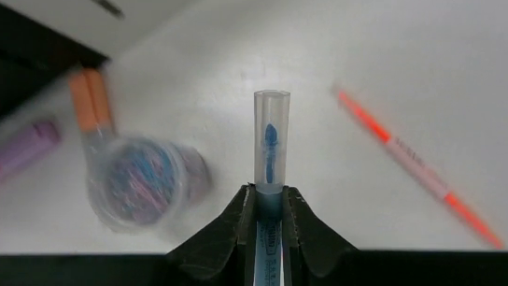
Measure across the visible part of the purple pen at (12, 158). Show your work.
Real size ≈ 2.2 cm
Edge pixels: (4, 144), (19, 169)
Apparent size = √((19 - 4)² + (169 - 144)²) = 29 px
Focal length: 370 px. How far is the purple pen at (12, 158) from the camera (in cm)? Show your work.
Distance = focal length · real size / apparent size = 370 · 2.2 / 29 = 28.1 cm
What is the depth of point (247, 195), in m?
0.130
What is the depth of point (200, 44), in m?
0.267
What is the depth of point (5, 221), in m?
0.282
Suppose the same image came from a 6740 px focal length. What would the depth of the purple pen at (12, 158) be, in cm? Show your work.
Distance = focal length · real size / apparent size = 6740 · 2.2 / 29 = 511.3 cm
